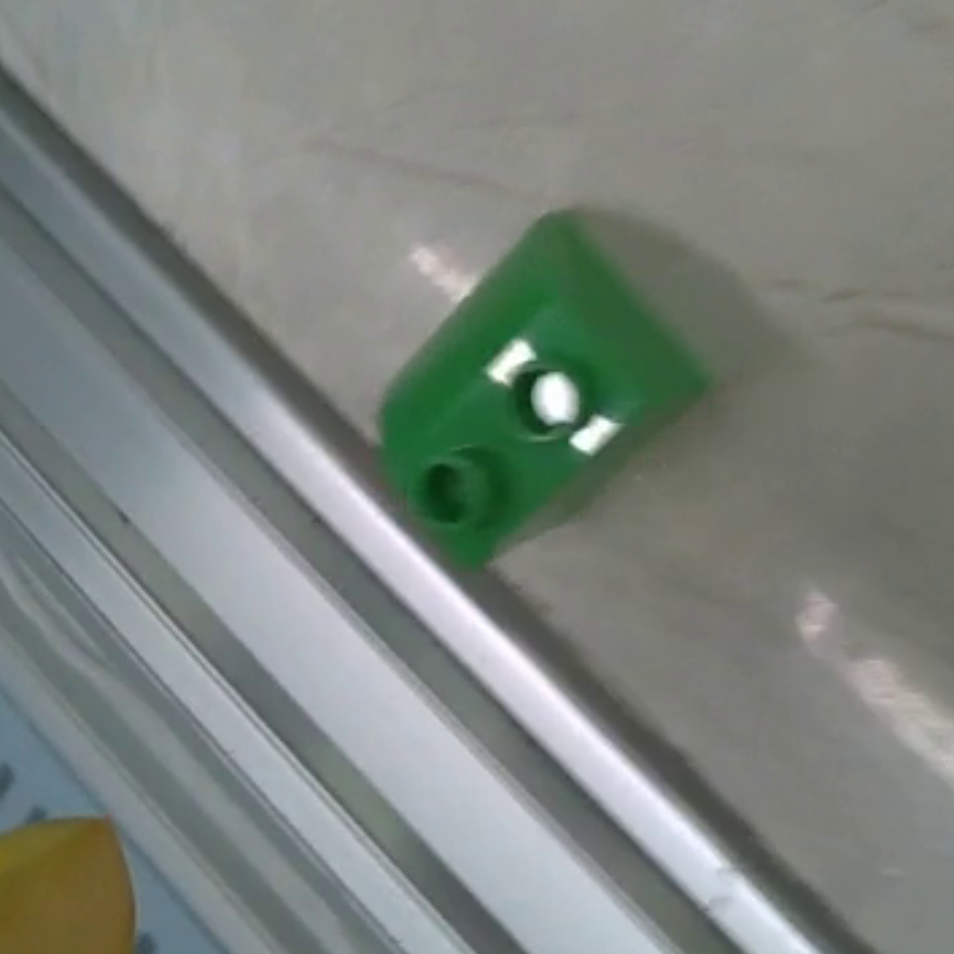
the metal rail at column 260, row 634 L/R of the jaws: left
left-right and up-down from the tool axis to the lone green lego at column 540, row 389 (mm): left by 5 and up by 27
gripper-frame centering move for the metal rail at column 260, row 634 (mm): left by 52 and down by 27
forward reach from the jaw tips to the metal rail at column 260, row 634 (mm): 75
